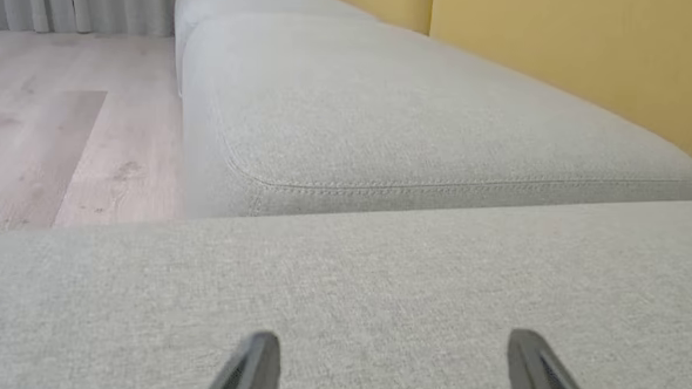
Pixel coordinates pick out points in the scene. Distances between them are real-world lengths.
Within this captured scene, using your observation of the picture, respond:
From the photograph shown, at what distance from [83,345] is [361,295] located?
10.3 cm

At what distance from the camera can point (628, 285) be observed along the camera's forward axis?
0.25 metres

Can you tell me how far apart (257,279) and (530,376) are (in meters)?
0.17

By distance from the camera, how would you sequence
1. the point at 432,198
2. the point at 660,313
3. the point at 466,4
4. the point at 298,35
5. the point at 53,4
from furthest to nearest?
the point at 53,4, the point at 466,4, the point at 298,35, the point at 432,198, the point at 660,313

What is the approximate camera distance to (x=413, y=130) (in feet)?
1.90

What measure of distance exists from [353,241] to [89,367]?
0.470 ft

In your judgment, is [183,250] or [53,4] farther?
[53,4]

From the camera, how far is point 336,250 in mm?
280

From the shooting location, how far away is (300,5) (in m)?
1.72

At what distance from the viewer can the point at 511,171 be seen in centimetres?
54.7

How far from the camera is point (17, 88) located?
217.5cm

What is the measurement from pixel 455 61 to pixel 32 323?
2.767ft

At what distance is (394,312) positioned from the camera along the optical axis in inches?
8.67

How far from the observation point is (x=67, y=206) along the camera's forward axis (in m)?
1.25

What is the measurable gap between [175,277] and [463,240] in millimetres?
144

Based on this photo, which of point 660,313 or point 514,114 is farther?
point 514,114

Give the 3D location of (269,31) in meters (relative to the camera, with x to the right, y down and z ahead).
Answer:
(-0.134, -0.285, 1.108)

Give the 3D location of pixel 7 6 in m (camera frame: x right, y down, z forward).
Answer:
(-1.745, -0.956, 3.294)

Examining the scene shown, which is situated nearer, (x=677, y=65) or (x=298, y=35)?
(x=677, y=65)

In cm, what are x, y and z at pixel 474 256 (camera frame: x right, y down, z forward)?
(6.3, 3.0, 27.7)

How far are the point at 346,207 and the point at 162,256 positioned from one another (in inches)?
9.59

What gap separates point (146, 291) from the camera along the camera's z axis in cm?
23.3

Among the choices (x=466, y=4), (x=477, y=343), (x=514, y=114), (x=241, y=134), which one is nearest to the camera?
(x=477, y=343)
